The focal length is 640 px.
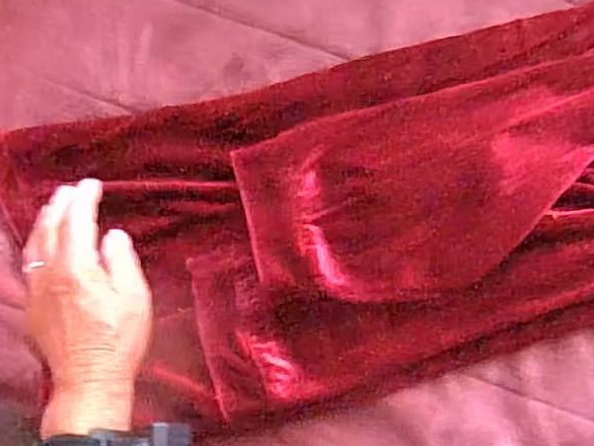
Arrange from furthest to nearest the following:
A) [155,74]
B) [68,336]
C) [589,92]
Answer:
[155,74], [589,92], [68,336]

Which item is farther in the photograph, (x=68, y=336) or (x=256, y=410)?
(x=256, y=410)

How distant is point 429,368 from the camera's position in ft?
1.635

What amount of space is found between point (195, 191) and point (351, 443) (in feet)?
0.780

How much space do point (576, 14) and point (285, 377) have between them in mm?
356

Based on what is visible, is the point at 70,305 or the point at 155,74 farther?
the point at 155,74

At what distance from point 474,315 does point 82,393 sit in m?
0.288

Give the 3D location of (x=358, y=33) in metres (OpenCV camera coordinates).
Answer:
(0.049, -0.149, 0.521)

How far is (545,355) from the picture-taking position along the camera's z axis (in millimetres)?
482

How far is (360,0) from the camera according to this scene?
1.713ft

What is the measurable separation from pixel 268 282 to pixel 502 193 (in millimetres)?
191

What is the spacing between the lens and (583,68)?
48.5 centimetres

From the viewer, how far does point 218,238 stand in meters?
0.512

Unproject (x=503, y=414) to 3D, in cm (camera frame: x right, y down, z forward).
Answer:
(16.4, 15.2, 49.2)

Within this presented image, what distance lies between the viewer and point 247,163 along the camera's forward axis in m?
0.509

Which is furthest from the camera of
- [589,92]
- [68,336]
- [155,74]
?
[155,74]

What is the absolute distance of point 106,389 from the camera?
406 mm

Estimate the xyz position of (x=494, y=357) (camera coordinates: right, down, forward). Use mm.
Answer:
(155, 106, 489)

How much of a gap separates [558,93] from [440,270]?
0.161m

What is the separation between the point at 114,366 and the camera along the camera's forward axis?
0.412 meters

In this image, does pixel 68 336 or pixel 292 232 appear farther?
pixel 292 232

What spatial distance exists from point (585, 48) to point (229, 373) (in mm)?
367

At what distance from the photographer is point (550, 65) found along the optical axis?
490mm
